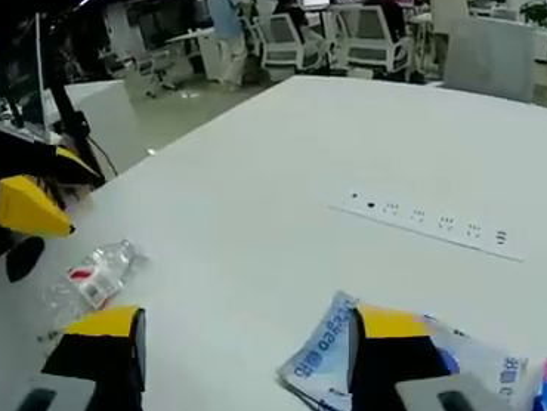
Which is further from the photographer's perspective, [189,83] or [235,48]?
[189,83]

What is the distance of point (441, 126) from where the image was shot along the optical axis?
0.587 m

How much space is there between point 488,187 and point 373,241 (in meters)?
0.232

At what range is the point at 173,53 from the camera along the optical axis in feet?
14.593

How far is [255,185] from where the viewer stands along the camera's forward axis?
52.5 centimetres

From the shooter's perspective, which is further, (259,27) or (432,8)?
(259,27)

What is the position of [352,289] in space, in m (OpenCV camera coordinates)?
(0.089, 0.094, 0.331)

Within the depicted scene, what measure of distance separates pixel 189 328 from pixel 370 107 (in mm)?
648

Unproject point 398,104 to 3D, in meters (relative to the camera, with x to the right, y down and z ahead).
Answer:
(0.321, -0.245, 0.713)

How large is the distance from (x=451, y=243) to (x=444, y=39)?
2502 millimetres

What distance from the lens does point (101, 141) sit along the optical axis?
171.7cm

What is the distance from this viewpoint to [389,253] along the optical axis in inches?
14.19

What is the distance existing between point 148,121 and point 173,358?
3449 millimetres

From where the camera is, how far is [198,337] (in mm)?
305

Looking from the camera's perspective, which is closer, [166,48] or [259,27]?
[259,27]

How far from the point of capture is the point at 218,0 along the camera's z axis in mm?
2852

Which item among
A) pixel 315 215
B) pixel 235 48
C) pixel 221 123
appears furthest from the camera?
pixel 235 48

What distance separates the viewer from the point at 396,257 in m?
0.352

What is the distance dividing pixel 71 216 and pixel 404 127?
71.0cm

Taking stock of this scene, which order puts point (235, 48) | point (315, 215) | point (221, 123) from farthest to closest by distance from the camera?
point (235, 48), point (221, 123), point (315, 215)

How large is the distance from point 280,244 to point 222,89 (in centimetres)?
379.9

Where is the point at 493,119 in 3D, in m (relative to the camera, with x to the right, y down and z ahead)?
(0.526, -0.182, 0.581)

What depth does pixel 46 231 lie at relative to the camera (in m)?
0.130
